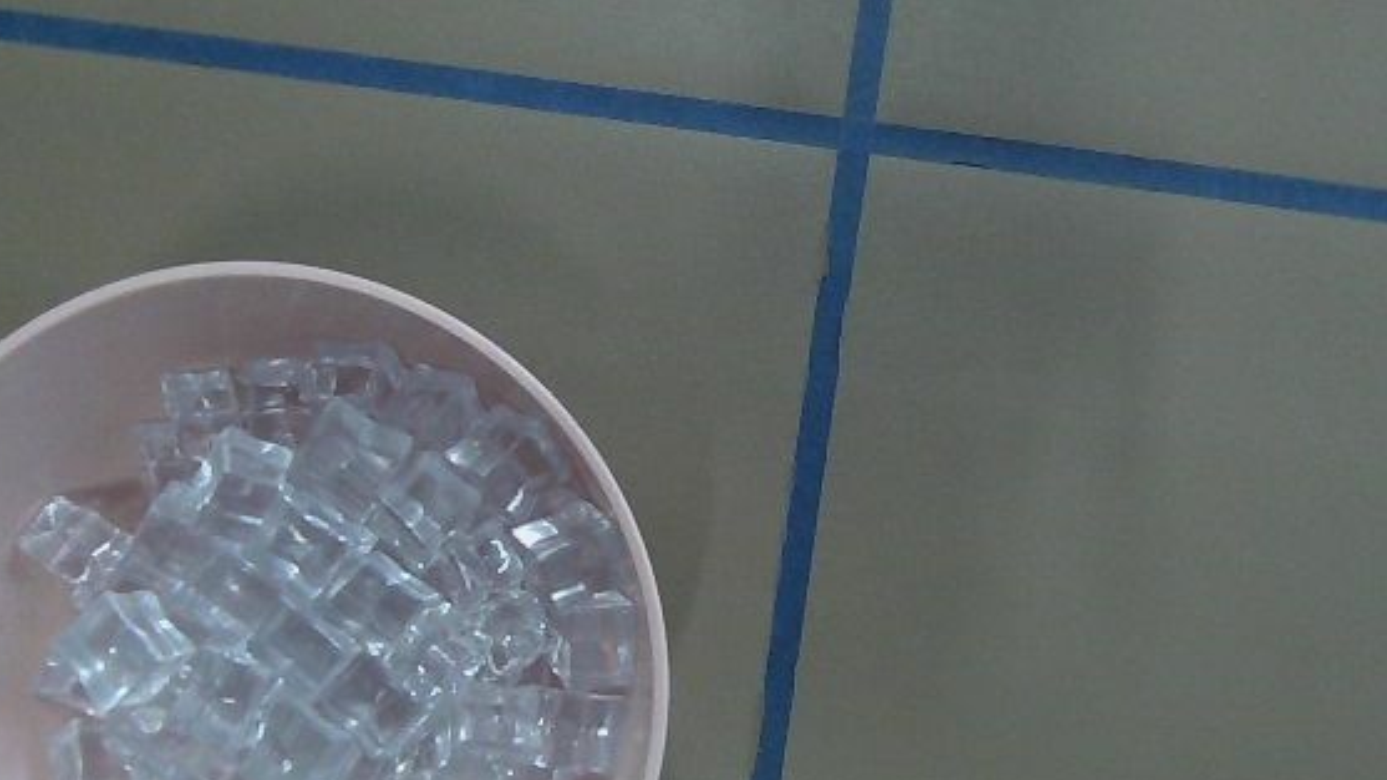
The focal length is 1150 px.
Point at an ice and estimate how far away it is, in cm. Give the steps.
Location: (90, 778)
Opposite edges: (51, 768), (133, 768)
Span in the image = 133 - 51 = 82 px
True span ≈ 2.3 cm
Distance from the camera = focal length × true span / span in the image = 1150 × 2.3 / 82 = 32.3 cm
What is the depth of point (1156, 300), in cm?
36.6
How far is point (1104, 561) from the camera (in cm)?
36.8
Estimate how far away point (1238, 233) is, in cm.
36.6
